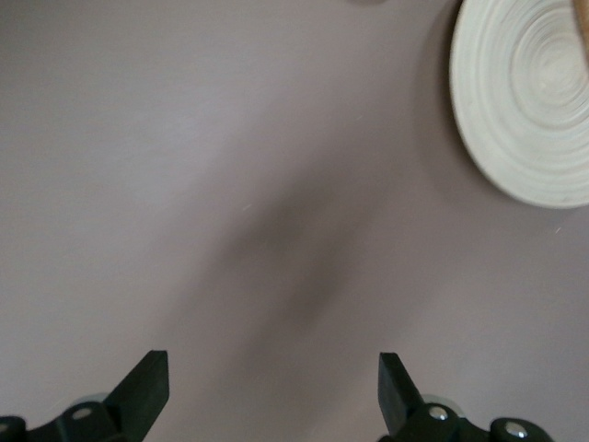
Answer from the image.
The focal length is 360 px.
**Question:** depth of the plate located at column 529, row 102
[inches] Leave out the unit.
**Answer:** 14.8

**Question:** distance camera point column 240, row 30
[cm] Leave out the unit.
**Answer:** 32.6

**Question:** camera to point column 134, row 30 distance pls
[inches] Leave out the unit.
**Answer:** 12.2

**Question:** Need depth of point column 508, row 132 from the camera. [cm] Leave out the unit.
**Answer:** 37.5

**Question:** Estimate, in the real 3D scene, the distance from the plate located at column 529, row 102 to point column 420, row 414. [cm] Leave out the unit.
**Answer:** 38.9

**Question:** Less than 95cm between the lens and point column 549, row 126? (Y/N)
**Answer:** Y

